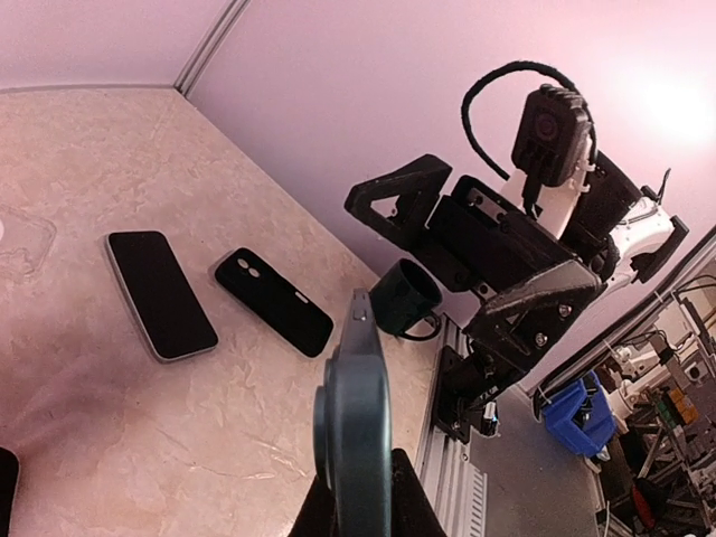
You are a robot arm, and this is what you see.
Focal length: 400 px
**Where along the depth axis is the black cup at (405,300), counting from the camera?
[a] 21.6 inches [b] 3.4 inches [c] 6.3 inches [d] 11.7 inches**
a

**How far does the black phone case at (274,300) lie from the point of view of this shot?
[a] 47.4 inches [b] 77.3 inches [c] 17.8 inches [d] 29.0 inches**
c

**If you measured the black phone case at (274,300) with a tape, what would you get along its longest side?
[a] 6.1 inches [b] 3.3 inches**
a

